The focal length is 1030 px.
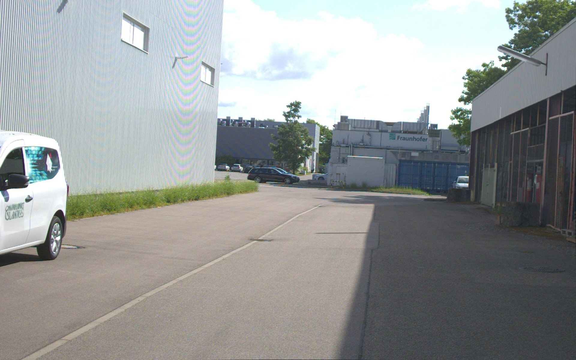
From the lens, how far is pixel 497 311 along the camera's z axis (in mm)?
11511

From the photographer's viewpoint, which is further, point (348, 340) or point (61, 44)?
point (61, 44)

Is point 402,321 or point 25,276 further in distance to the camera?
point 25,276

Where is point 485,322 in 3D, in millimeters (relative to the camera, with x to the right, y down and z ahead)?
(2071, 1501, 10659)

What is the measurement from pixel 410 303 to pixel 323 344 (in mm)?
3089

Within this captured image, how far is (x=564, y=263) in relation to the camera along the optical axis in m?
18.3

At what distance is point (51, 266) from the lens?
46.8 feet

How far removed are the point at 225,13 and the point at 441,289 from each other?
1739 inches

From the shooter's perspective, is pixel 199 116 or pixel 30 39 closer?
pixel 30 39

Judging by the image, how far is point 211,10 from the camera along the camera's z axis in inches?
2049

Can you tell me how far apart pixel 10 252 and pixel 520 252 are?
11444 mm

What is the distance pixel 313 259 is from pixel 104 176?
59.1 feet

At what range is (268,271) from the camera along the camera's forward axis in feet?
51.3

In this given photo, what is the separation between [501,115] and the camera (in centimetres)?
4636

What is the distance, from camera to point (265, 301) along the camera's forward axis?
11933 millimetres

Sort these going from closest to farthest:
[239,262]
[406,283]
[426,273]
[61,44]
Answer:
1. [406,283]
2. [426,273]
3. [239,262]
4. [61,44]

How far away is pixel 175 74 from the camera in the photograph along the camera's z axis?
44560mm

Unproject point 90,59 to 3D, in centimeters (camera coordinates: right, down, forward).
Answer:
(-609, -361, 3199)

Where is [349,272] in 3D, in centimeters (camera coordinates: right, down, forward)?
(96, 143, 1535)

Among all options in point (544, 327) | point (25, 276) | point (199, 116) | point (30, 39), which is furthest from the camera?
point (199, 116)

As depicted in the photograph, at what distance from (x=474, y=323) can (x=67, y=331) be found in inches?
161

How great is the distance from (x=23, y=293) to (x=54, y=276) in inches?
60.1

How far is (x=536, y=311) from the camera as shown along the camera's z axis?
38.2ft
